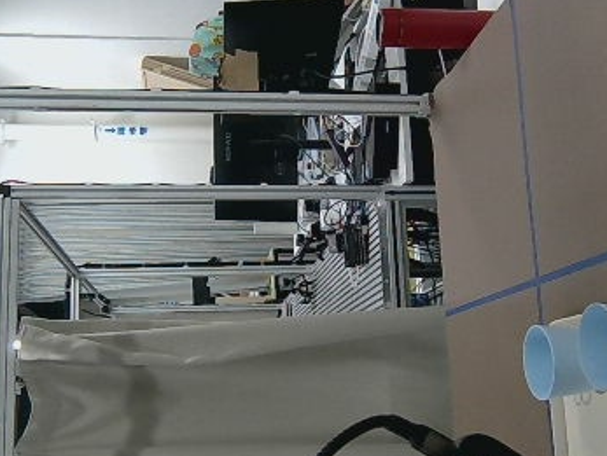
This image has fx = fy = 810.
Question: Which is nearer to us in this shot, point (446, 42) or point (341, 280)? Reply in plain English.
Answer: Point (446, 42) is in front.

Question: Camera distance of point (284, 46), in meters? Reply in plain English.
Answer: Approximately 2.27 m.

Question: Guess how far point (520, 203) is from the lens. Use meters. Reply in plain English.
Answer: 1.08 m.

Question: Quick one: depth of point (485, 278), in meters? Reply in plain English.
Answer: I'd estimate 1.22 m.

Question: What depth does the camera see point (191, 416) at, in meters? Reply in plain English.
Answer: Around 1.91 m.

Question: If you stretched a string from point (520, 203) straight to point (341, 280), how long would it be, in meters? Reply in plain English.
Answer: I'd say 1.49 m.

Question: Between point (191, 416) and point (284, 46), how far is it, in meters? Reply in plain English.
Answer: Approximately 1.04 m.

